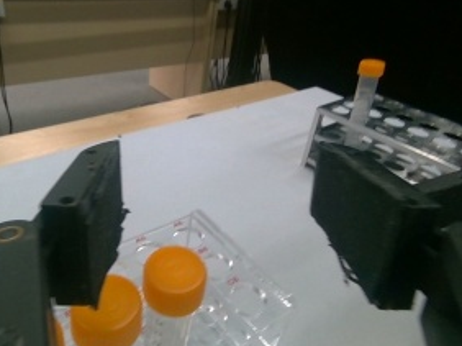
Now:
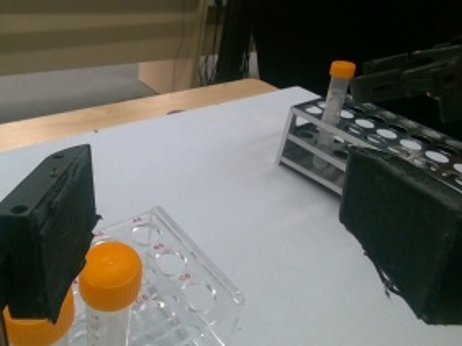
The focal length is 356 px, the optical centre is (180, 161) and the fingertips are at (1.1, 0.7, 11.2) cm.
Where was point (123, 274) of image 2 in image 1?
[189, 279]
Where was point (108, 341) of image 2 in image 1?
out of view
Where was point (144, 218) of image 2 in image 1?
[185, 222]
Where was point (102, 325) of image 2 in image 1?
[166, 331]
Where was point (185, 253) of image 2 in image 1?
[230, 256]
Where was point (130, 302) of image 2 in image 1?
[196, 307]
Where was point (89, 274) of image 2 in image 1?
[154, 277]
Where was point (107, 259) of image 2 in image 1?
[172, 264]
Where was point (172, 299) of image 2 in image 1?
[215, 303]
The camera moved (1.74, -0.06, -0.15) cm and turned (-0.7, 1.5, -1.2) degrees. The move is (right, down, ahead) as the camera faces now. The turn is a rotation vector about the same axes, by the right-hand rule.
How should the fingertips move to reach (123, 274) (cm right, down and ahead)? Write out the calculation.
Match in image 1: (189, 279)
Lens distortion: small
With the camera's turn undone = (189, 279) rotated by (0.7, -1.5, 1.2) degrees = (177, 274)
Parallax in x = 177 - 123 = 54 px
Pixels from centre = 177 - 180 = -3 px
Depth = (focal length * move right - pixels from centre * move ahead) / parallax = (356 * 1.74 - (-3) * (-0.15)) / 54 = (619.44 - 0.45) / 54 = 618.99 / 54 = 11.5 cm
Right of the camera = (x - centre x) * depth / focal length = (123 - 180) * 11.5 / 356 = -1.8 cm
Down from the camera = (y - centre y) * depth / focal length = (274 - 161) * 11.5 / 356 = 3.7 cm
From the fingertips = (right, down, depth) - fingertips = (-1.8, 3.7, 11.5) - (1.1, 0.7, 11.2) = (-2.9, 3.0, 0.3) cm
Between the fingers? no
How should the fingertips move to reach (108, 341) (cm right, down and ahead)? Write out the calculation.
Match in image 1: out of view, so can't triangulate
Depth: about 13.1 cm
Right of the camera = (x - centre x) * depth / focal length = (108 - 180) * 13.1 / 356 = -2.6 cm
Down from the camera = (y - centre y) * depth / focal length = (341 - 161) * 13.1 / 356 = 6.6 cm
From the fingertips = (right, down, depth) - fingertips = (-2.6, 6.6, 13.1) - (1.1, 0.7, 11.2) = (-3.7, 5.9, 1.9) cm
Between the fingers? no
